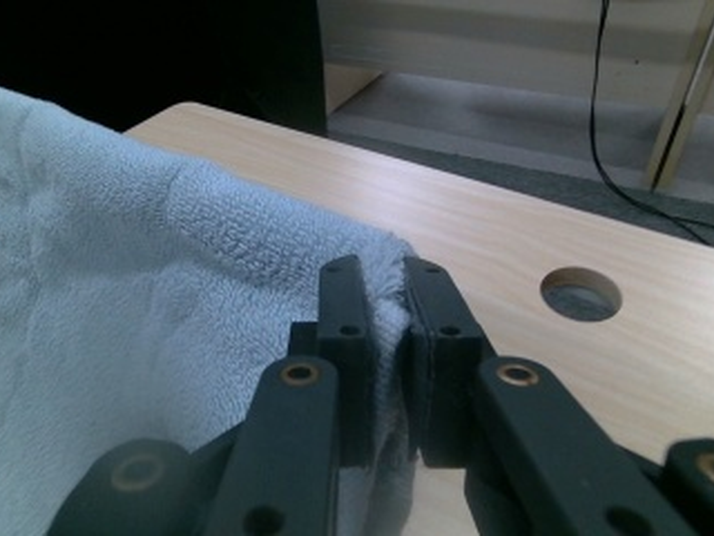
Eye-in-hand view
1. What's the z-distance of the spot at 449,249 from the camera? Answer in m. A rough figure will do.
~0.37 metres.
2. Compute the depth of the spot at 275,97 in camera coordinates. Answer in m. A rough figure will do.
~1.29 metres.
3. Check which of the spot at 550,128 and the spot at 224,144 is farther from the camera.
The spot at 550,128.
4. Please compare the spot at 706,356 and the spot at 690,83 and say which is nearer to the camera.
The spot at 706,356.
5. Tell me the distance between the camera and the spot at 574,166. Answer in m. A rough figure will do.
~1.47 metres.
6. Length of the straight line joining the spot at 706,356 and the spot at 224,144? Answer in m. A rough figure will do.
~0.47 metres.
